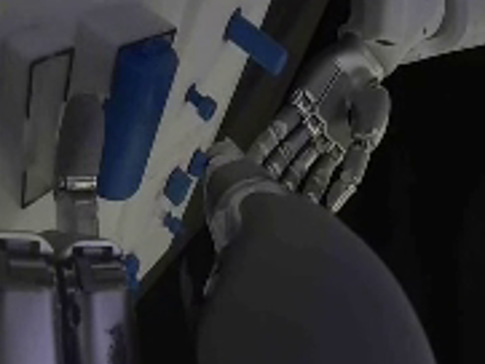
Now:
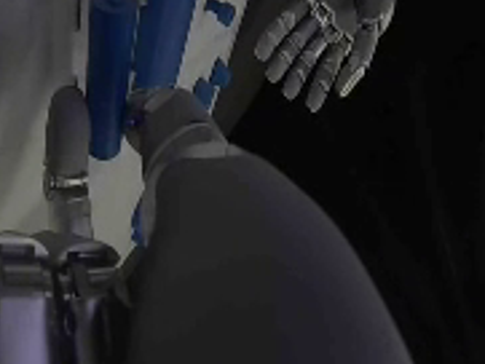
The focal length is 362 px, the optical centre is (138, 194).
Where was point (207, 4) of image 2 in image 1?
[187, 96]
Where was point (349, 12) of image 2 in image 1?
[342, 124]
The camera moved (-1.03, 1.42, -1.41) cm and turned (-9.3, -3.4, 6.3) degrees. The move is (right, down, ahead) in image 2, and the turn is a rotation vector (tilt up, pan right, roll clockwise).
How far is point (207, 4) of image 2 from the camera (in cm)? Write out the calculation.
Match in image 1: (187, 96)
Lens distortion: too large to triangulate
Depth by eye ≈ 23.6 cm
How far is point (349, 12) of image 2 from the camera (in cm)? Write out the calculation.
Match in image 1: (342, 124)
Lens distortion: too large to triangulate
Depth by eye ≈ 33.2 cm
